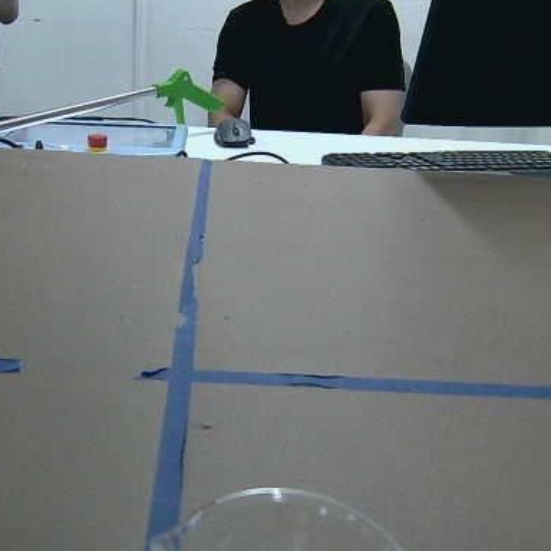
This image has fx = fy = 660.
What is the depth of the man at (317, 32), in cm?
163.9
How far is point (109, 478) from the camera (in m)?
0.236
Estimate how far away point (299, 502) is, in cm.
18.9
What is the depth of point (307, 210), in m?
0.537
